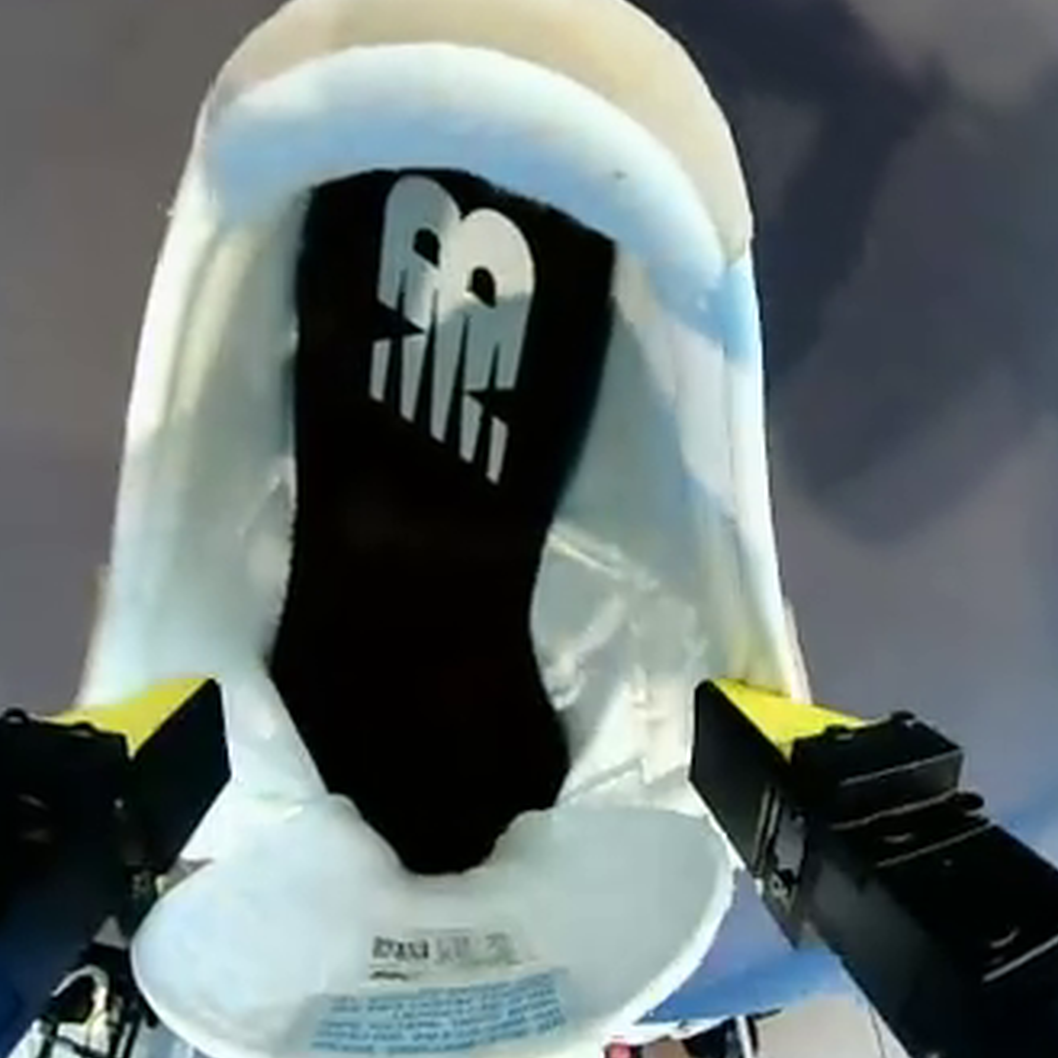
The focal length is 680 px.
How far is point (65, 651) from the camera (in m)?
0.216
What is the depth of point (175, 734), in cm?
8.6
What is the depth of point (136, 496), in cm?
9.3
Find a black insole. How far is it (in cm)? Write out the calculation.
Pixel: (419, 487)
Opposite edges: (293, 507), (549, 533)
Size in pixels = sqrt((549 - 293)^2 + (533 - 507)^2) = 257 px
True size ≈ 5.4 cm
Distance from the camera = focal length * true size / size in pixels = 680 * 5.4 / 257 = 14.3 cm
